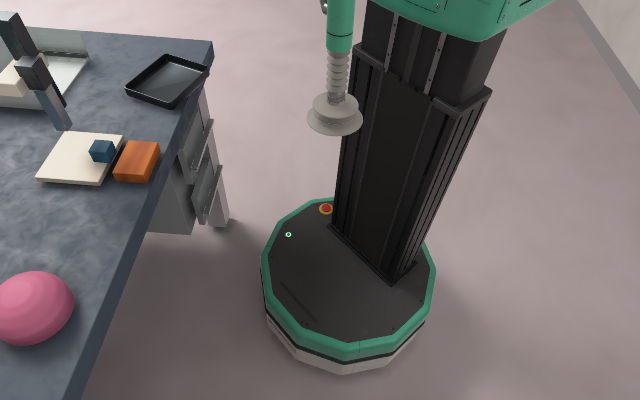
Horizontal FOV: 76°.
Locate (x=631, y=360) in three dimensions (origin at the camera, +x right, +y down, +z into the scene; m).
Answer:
(1.056, 0.544, 1.395)

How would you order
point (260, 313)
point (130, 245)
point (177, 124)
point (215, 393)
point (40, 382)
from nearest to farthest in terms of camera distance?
point (40, 382) → point (130, 245) → point (177, 124) → point (215, 393) → point (260, 313)

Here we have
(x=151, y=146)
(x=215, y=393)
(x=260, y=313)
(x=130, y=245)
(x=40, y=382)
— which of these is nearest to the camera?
(x=40, y=382)

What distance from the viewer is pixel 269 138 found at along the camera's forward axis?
198.2cm

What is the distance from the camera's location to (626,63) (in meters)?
2.52

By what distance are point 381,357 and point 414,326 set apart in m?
0.14

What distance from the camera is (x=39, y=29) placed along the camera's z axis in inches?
38.23

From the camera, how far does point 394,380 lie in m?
1.32

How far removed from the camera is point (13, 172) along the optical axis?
79.2 centimetres

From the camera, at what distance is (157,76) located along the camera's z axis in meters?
1.00

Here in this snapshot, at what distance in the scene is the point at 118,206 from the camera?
0.75 metres

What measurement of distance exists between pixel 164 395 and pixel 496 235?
4.441 ft

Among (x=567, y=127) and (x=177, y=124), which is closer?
(x=177, y=124)

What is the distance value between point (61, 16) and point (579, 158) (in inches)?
121.46

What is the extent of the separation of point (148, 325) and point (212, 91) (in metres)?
1.28

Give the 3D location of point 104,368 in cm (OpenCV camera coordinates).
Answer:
(-67.8, 53.0, 129.4)

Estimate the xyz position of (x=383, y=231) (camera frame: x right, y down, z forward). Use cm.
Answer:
(17.5, 8.7, 113.4)

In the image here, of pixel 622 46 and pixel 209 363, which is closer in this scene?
pixel 209 363

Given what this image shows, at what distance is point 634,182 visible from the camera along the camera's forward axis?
1.92 m

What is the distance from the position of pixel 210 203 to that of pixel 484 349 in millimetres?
1032

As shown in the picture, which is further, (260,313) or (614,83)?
(614,83)

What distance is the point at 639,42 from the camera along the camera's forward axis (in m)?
2.42

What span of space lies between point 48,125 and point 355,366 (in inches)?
40.05
